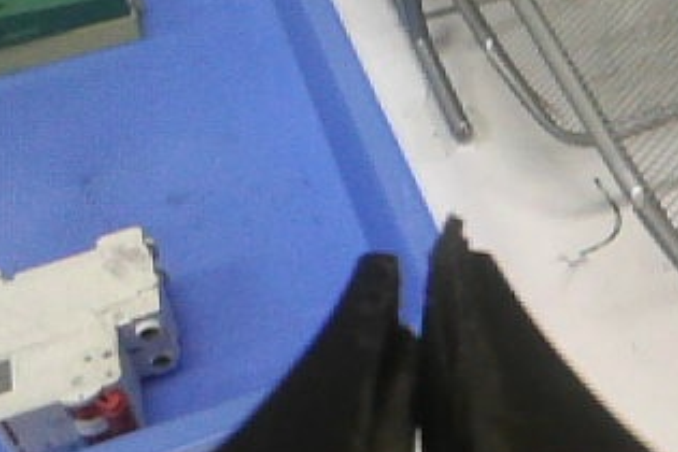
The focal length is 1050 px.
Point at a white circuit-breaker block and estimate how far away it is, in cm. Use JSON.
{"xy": [48, 349], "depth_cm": 36.0}
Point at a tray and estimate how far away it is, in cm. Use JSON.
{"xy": [229, 134], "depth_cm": 48.3}
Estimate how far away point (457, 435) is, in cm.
8.8
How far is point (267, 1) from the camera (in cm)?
55.6
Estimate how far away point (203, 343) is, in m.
0.401
